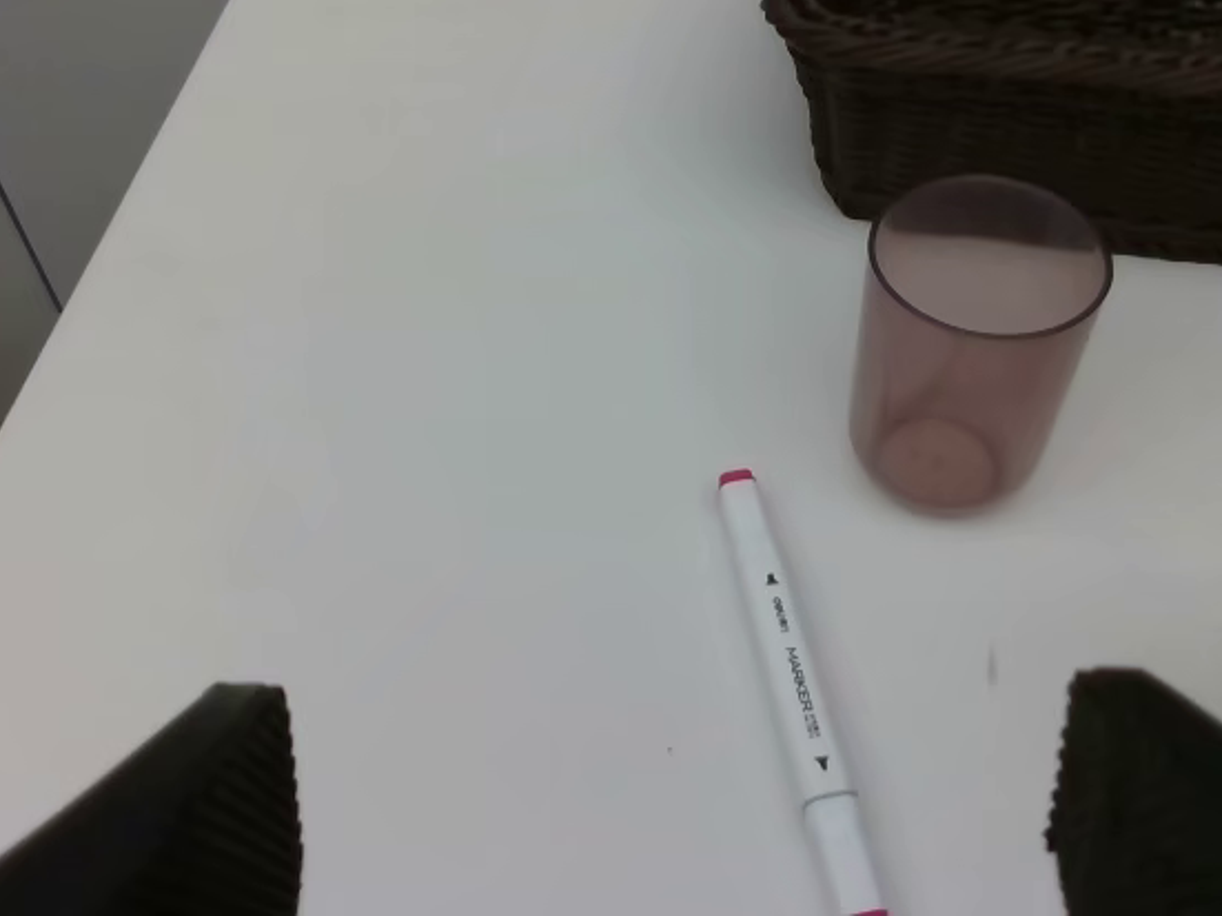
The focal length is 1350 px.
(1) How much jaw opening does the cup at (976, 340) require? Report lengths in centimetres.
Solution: About 5.8cm, judging by the image.
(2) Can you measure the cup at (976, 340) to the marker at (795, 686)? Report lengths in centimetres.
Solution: Roughly 10.2cm.
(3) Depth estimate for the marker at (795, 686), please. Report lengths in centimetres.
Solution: 35.8cm or so.
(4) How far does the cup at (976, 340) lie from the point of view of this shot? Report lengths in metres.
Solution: Around 0.340m.
